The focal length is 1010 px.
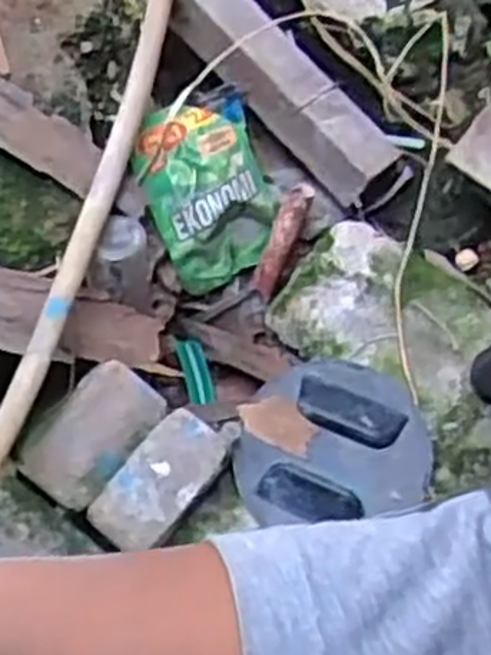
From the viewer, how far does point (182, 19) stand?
0.78 meters

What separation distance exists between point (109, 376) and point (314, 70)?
301 mm

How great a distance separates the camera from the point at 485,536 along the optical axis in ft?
1.10

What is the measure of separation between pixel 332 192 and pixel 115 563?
1.742 ft

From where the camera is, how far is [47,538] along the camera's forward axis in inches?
27.91

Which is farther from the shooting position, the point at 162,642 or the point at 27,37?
the point at 27,37

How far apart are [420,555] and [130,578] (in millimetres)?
94

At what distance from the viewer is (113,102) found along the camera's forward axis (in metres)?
0.78

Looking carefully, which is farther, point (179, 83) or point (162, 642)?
point (179, 83)

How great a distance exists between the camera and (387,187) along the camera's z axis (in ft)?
2.64

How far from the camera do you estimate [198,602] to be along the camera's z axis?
0.30 m

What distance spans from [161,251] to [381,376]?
20.4 cm

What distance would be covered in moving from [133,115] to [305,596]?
1.655 ft

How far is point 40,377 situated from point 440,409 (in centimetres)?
28.6

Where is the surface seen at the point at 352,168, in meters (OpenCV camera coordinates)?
(0.079, -0.118, 0.760)

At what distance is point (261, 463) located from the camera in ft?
2.37

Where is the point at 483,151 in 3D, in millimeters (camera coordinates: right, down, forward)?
(162, -121, 708)

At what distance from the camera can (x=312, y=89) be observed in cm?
79.4

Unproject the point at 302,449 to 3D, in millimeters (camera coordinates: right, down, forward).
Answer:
(40, 87, 724)

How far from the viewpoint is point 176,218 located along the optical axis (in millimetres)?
780
